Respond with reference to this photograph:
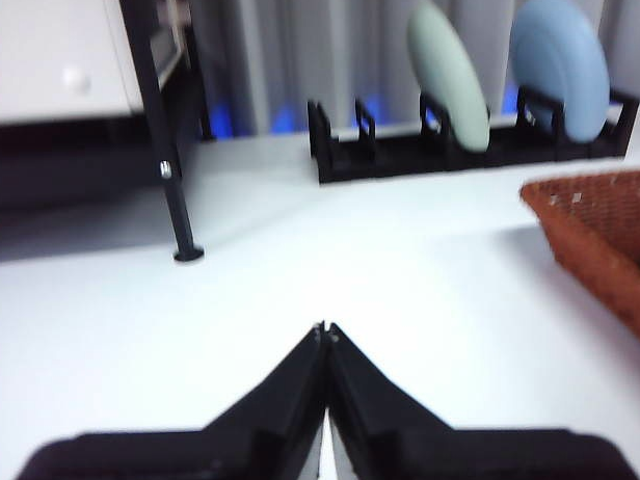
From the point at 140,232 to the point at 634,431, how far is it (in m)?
0.448

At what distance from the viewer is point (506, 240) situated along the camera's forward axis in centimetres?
44.8

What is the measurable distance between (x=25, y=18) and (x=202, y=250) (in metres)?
0.224

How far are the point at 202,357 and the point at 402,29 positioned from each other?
1.940 feet

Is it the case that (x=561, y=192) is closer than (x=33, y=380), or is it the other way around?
(x=33, y=380)

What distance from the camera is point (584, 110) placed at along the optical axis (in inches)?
21.77

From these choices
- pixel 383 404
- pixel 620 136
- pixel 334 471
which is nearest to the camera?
pixel 383 404

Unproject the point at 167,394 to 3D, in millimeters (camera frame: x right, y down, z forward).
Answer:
(-98, 100, 307)

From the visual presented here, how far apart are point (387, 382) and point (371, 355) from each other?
0.238m

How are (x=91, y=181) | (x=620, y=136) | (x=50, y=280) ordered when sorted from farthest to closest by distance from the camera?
(x=620, y=136) → (x=50, y=280) → (x=91, y=181)

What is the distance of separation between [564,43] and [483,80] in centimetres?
25.8

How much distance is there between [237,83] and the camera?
29.00 inches

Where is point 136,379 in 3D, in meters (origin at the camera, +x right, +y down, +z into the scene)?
(-0.123, 0.094, 0.319)

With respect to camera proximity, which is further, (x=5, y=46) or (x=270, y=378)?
(x=5, y=46)

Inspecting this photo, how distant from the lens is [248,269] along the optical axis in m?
0.426

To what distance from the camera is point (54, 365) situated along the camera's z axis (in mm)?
335

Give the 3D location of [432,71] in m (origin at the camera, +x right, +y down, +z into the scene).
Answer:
(0.129, -0.193, 0.541)

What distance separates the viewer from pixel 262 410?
3.29 inches

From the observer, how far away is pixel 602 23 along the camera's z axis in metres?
0.775

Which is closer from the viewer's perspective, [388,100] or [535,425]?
[535,425]

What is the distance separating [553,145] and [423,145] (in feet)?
0.527

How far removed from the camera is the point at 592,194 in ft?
1.345

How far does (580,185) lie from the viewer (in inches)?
16.07
